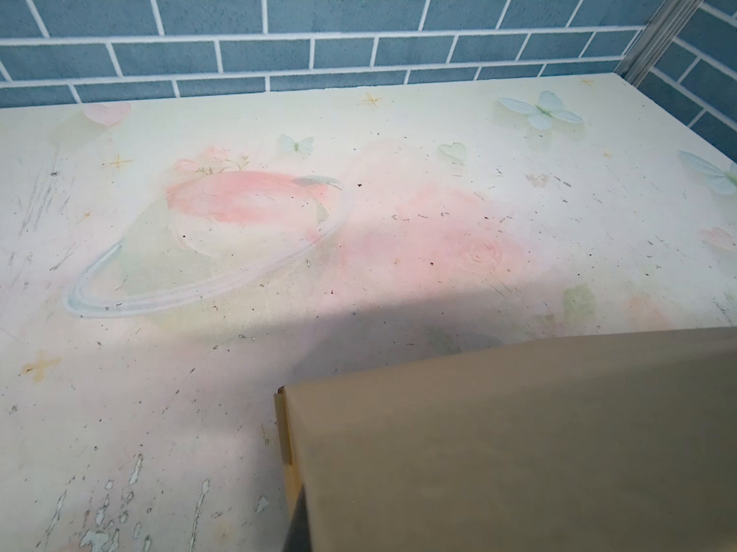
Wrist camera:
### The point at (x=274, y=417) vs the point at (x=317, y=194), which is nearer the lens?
point at (x=274, y=417)

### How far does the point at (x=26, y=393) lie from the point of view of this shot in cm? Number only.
19

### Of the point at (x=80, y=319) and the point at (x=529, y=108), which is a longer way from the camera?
point at (x=529, y=108)

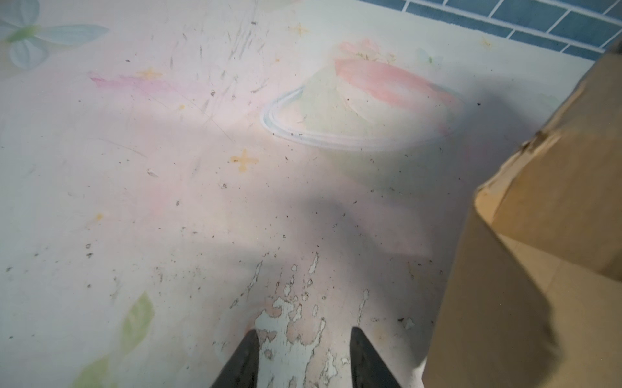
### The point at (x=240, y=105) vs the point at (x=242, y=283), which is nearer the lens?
point at (x=242, y=283)

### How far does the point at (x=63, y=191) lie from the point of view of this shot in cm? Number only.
17

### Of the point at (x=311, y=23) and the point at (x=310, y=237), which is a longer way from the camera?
point at (x=311, y=23)

